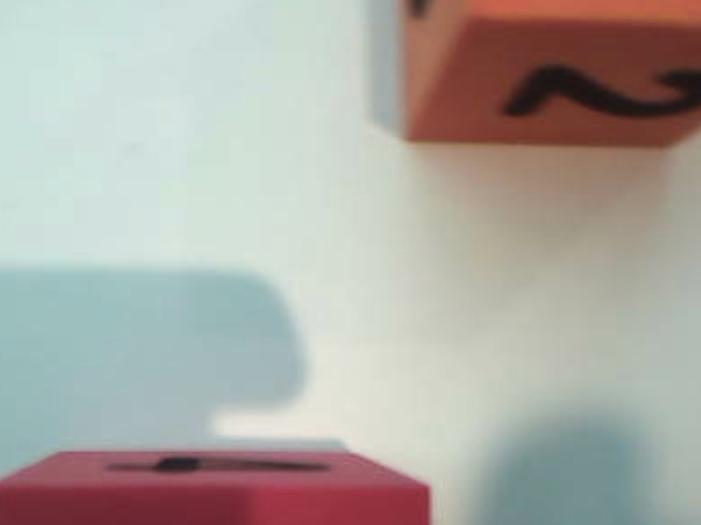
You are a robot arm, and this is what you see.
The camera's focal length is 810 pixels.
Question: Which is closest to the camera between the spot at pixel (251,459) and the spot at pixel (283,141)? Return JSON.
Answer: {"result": "spot at pixel (251,459)"}

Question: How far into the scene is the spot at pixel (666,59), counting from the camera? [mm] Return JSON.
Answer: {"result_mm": 117}

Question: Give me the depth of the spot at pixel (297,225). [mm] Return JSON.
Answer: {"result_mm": 147}

